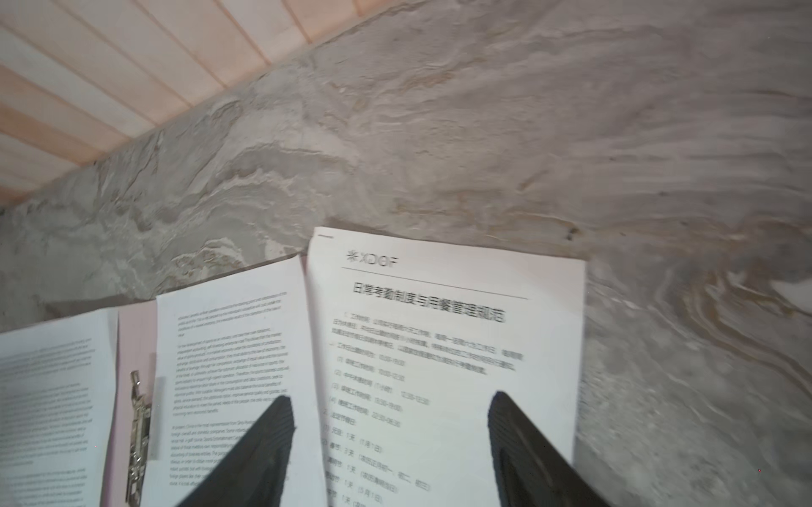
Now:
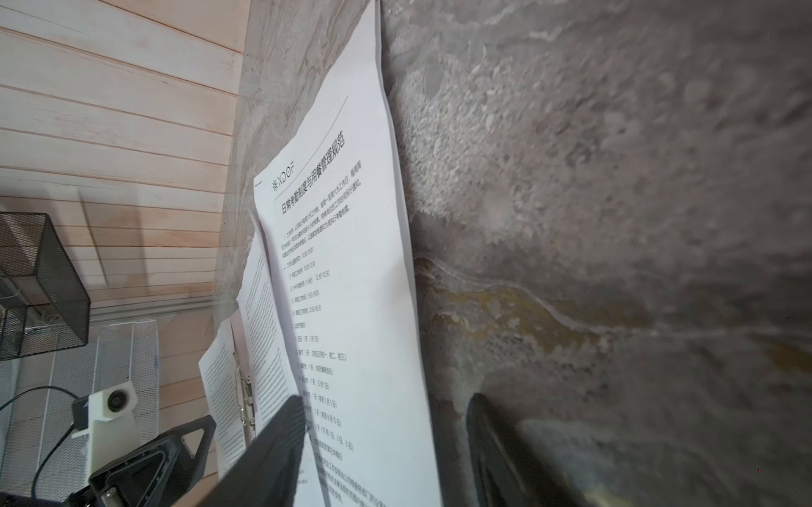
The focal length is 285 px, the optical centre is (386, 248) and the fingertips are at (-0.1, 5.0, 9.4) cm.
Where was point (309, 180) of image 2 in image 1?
[422, 299]
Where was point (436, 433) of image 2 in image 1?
out of view
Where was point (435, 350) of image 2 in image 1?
out of view
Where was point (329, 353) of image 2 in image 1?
[399, 473]
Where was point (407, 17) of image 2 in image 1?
[606, 305]
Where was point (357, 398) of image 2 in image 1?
out of view
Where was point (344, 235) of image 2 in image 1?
[468, 387]
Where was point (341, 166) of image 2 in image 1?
[487, 333]
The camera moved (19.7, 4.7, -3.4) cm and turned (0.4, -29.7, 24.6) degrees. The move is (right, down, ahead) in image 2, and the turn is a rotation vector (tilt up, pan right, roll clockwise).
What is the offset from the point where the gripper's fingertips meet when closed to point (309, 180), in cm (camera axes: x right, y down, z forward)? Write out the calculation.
Match in image 1: (422, 299)
Lens distortion: small
Without the rotation = (422, 299) rotated by (-0.4, 29.7, -24.6) degrees = (621, 252)
Shift in x = 621 - 309 = 312 px
Pixels from centre = 621 - 386 = 235 px
Depth = (focal length × move right - pixels from centre × move ahead) / shift = (285 × 19.7 - 235 × (-3.4)) / 312 = (5614.5 - (-799)) / 312 = 6413.5 / 312 = 20.6 cm
Right of the camera ≈ -5.6 cm
Down from the camera ≈ -4.6 cm
From the fingertips = (right, down, depth) - fingertips = (-5.6, -4.6, 20.6) - (-0.1, 5.0, 9.4) = (-5.5, -9.6, 11.2) cm
Between the fingers? no
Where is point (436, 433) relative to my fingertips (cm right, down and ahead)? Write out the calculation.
Match in image 1: out of view, so can't triangulate
Estimated depth ≈ 11.4 cm
Right of the camera ≈ 2.0 cm
Down from the camera ≈ 7.0 cm
From the fingertips = (right, down, depth) - fingertips = (2.0, 7.0, 11.4) - (-0.1, 5.0, 9.4) = (2.1, 2.0, 2.0) cm
Between the fingers? no
